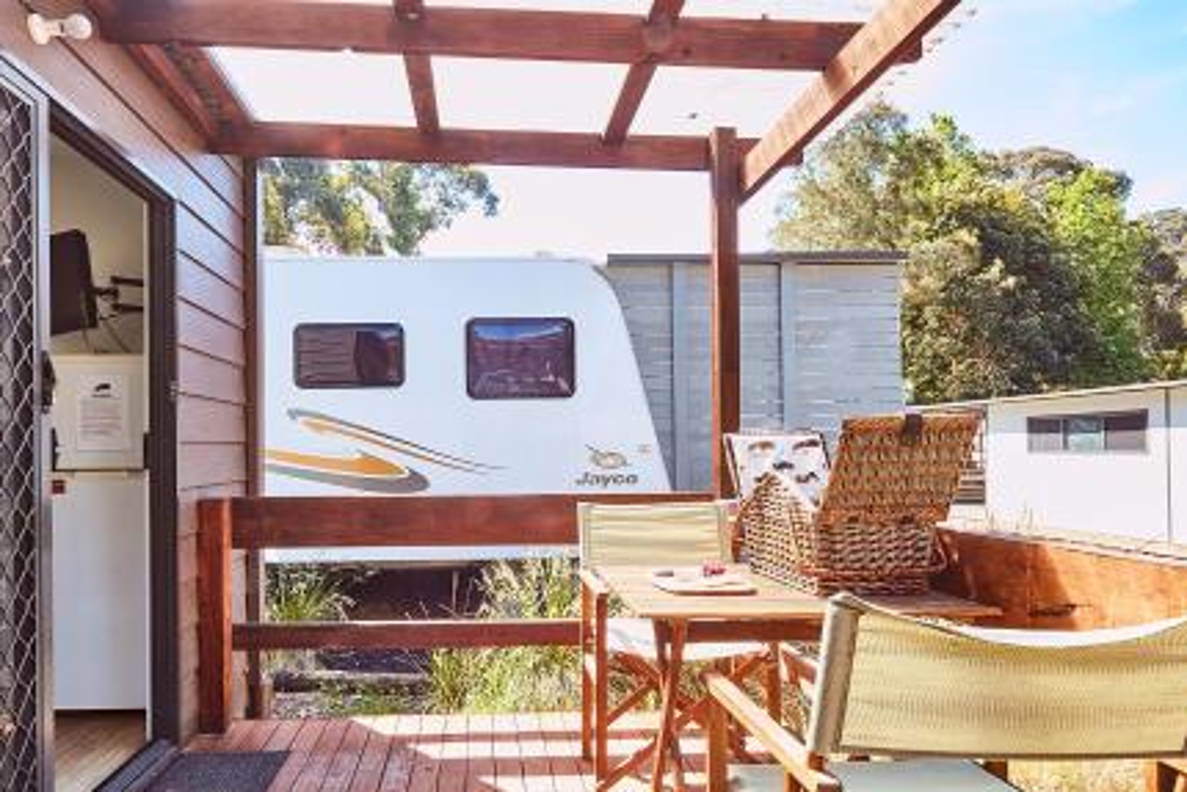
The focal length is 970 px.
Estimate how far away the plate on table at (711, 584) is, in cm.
228.0
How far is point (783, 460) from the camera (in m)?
2.986
